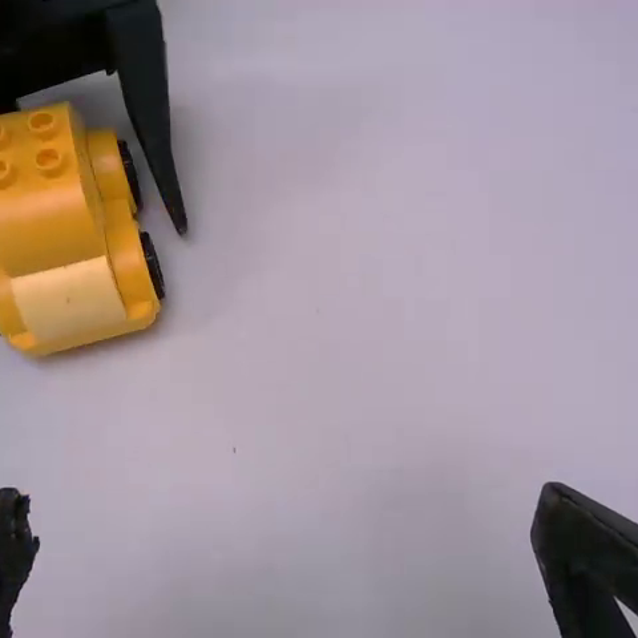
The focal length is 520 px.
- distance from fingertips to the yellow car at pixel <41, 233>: 11.9 cm
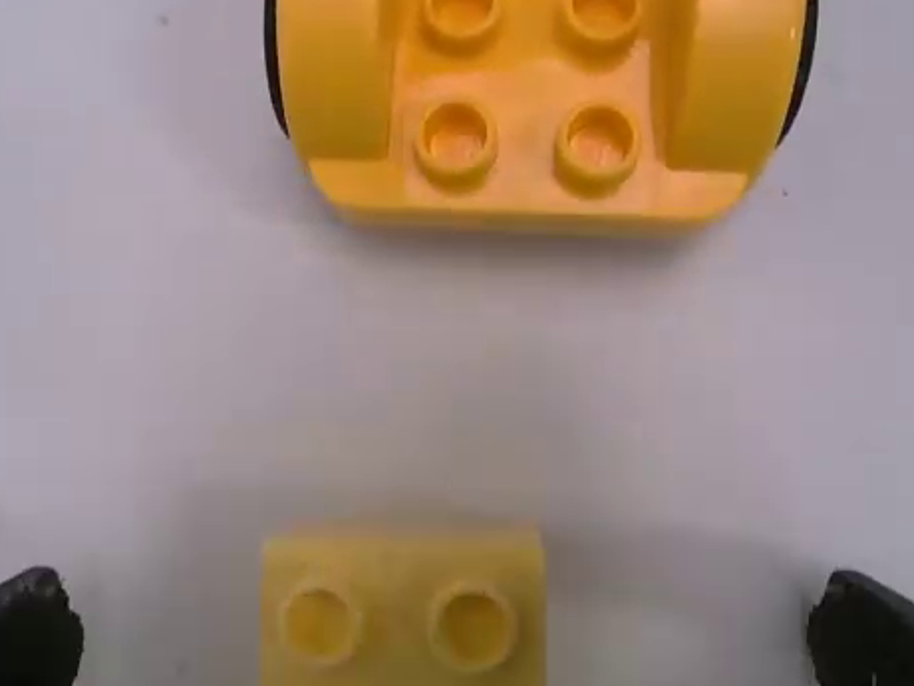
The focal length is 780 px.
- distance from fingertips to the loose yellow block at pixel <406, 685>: 1.3 cm
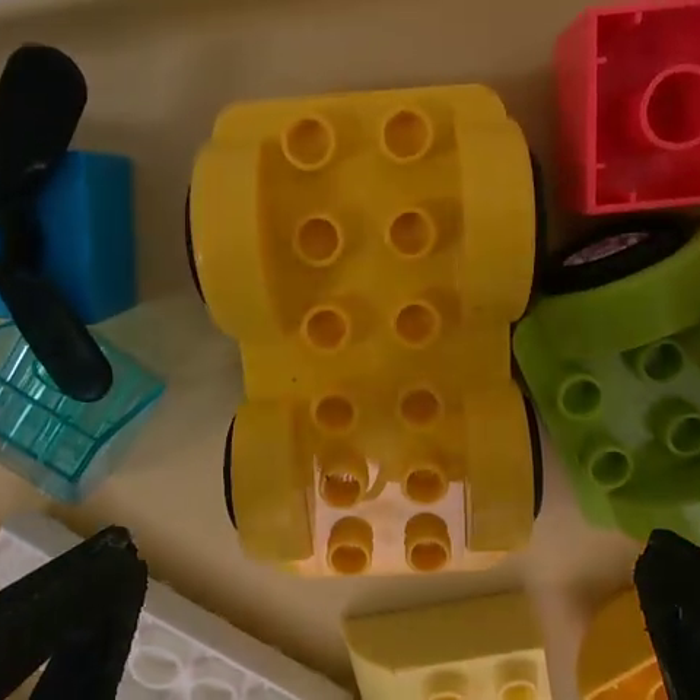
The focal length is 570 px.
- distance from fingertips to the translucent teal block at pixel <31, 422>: 7.2 cm
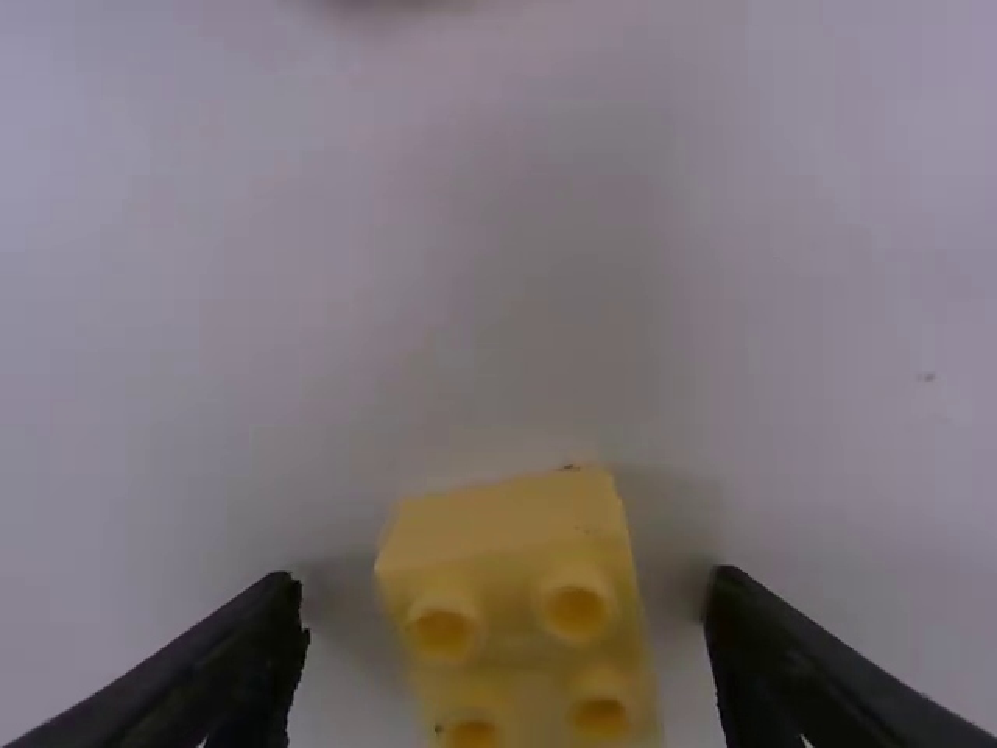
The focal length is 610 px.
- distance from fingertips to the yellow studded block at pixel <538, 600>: 2.3 cm
